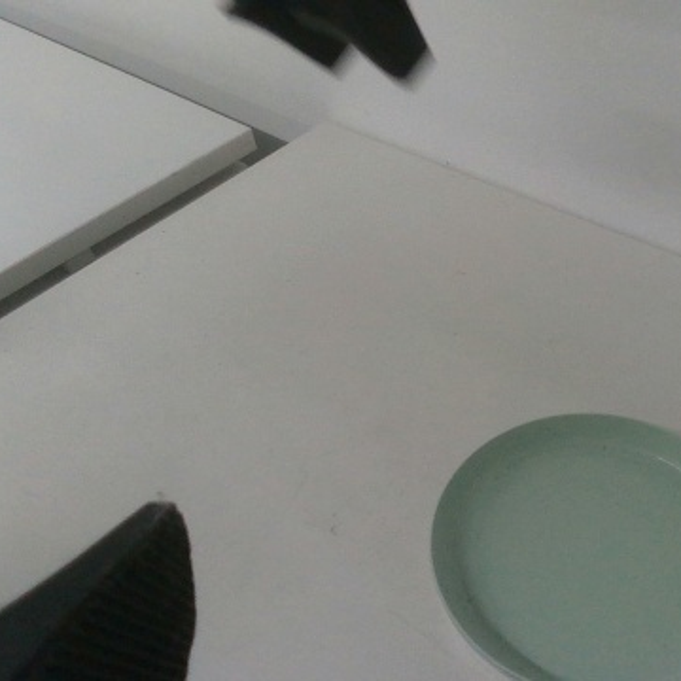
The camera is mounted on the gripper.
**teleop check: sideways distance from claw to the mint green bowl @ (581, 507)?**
Roughly 3.9 in right.

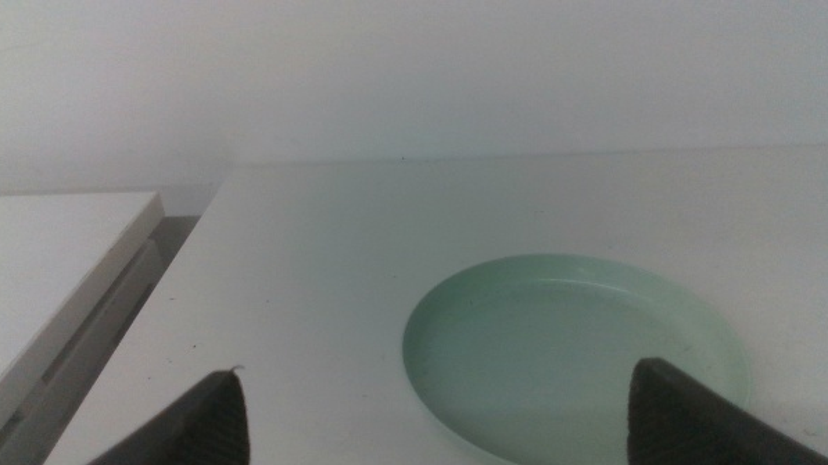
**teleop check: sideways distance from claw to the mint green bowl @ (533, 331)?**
Roughly 2.7 in right.

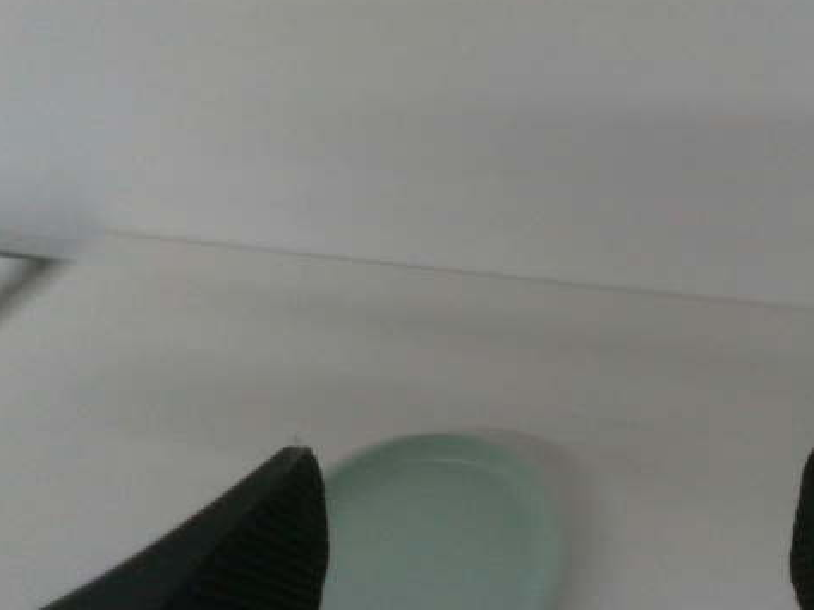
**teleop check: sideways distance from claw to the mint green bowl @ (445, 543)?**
Roughly 2.1 in left.

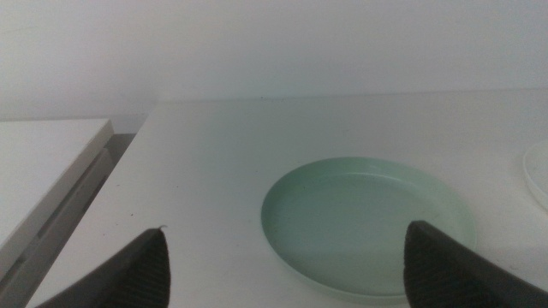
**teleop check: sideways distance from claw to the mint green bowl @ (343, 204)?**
Roughly 2.7 in right.

